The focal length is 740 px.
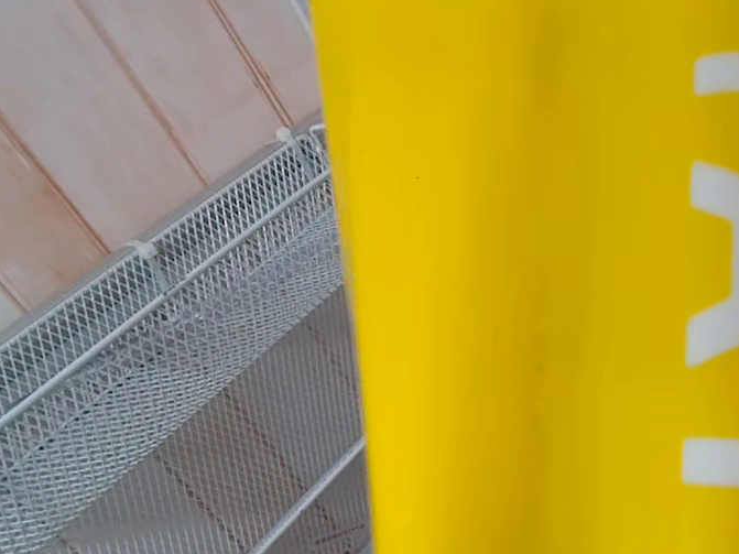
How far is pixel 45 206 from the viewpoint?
0.495m

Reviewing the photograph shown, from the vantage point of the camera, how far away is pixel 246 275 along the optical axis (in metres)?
0.472

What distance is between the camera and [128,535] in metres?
0.496

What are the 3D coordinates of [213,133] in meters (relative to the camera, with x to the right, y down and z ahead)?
(-0.093, -0.084, 0.541)

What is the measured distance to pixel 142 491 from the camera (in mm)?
503

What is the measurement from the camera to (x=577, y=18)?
0.057m

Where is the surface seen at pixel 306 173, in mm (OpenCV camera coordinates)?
(-34, -61, 523)

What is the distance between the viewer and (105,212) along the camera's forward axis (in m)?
0.509

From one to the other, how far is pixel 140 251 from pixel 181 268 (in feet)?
0.075

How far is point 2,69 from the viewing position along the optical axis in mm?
489

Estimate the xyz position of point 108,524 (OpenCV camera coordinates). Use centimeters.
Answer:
(-15.1, 14.4, 49.0)

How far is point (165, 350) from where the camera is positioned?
455 mm

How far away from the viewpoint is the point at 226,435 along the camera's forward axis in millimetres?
532
